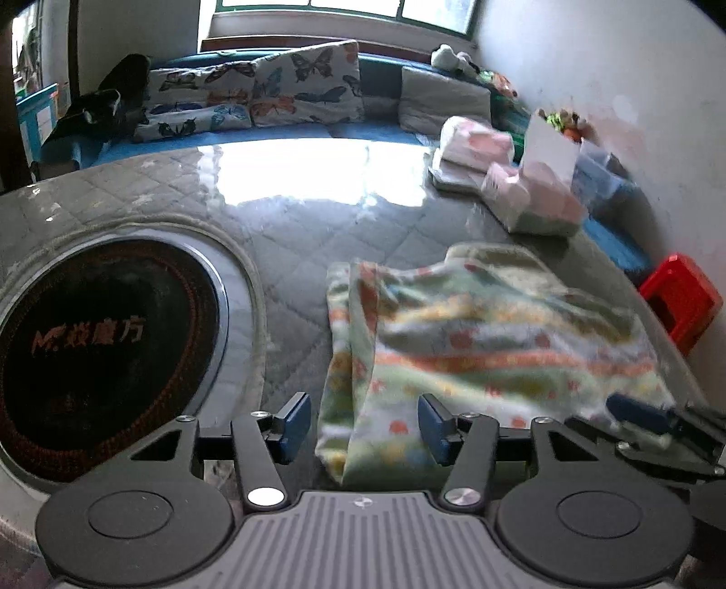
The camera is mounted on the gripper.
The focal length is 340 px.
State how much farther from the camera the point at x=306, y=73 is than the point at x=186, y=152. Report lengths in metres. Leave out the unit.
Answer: 0.98
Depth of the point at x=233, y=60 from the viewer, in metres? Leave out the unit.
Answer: 1.30
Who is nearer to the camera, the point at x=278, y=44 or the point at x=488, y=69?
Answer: point at x=278, y=44
